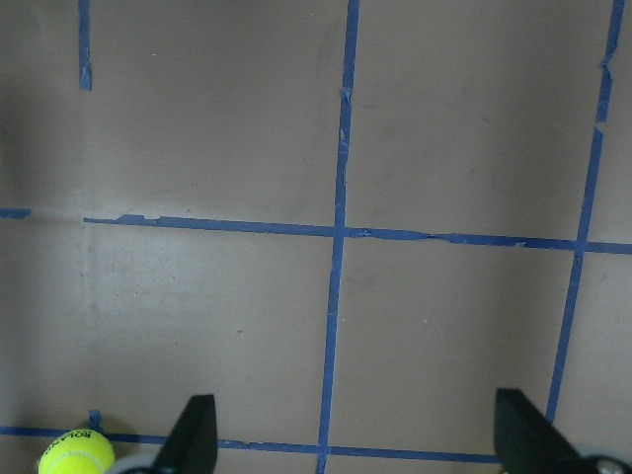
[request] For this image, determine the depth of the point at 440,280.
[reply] 457 mm
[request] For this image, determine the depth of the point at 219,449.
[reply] 493 mm
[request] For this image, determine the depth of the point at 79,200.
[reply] 443 mm
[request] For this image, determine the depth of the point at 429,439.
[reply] 490 mm
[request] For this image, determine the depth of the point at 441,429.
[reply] 488 mm
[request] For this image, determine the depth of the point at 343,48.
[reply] 416 mm
